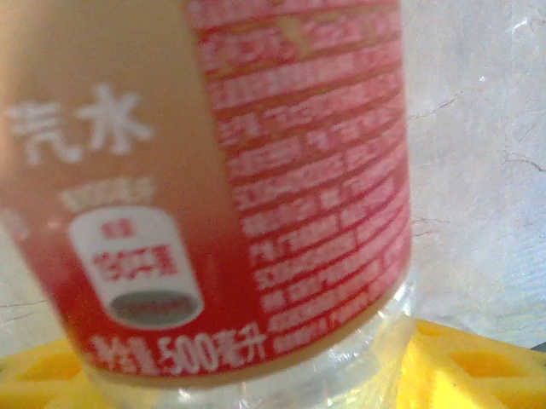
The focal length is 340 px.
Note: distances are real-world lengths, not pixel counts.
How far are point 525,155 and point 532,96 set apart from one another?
2.5 centimetres

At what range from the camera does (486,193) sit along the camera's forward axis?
141mm

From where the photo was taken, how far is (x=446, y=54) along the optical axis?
0.110 m

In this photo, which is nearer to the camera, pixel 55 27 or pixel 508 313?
pixel 55 27

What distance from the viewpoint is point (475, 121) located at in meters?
0.125

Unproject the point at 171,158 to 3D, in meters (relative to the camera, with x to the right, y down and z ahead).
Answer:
(-0.018, -0.009, 0.060)

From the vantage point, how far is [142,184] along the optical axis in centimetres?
6.1

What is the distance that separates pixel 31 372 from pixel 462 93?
0.146 m

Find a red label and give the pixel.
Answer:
[256, 171]

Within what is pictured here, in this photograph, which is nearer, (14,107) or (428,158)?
(14,107)

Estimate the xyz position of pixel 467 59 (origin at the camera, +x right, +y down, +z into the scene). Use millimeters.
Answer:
(69, -51, 114)

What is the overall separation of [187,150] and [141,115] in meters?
0.010

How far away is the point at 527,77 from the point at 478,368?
118mm

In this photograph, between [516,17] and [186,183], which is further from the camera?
[516,17]

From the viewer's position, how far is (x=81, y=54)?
0.196ft

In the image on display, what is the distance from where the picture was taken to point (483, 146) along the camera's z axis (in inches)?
5.15

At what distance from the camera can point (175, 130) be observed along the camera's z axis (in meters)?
0.060

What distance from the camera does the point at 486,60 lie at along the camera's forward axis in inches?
4.65
